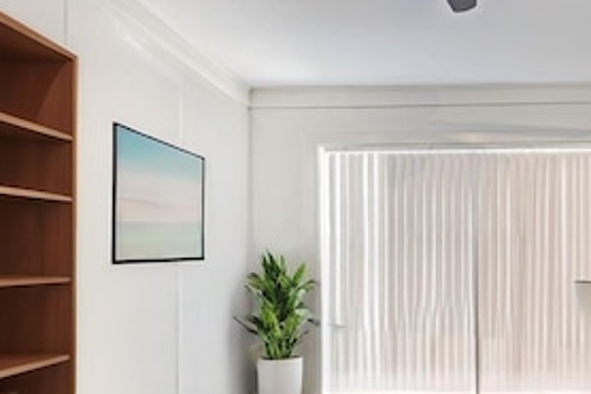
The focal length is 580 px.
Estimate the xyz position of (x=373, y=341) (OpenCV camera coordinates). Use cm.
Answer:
(63, 117, 461)

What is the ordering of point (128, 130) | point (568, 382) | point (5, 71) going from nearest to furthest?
point (5, 71) → point (128, 130) → point (568, 382)

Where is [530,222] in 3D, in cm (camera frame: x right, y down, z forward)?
(186, 19, 438)

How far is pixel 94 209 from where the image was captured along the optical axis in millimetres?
3012

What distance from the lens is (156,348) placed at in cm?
346

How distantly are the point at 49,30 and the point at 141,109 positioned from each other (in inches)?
28.7

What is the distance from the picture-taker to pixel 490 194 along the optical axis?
449 centimetres

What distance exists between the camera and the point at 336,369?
4.67 metres

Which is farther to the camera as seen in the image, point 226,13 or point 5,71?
point 226,13

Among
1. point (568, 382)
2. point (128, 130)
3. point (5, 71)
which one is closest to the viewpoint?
point (5, 71)

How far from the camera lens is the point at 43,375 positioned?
246 cm

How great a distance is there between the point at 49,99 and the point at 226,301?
220cm

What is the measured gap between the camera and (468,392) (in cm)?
436

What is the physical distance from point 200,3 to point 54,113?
1184mm

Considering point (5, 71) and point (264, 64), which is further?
point (264, 64)

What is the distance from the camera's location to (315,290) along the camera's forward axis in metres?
4.76

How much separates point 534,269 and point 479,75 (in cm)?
154

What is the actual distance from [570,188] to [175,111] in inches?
114

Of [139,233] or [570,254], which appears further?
[570,254]

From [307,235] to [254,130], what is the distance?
936mm

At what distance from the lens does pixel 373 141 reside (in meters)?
4.71

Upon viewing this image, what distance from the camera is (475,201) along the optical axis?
14.8 ft

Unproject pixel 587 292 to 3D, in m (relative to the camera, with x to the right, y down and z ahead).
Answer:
(1.35, 0.43, 2.46)
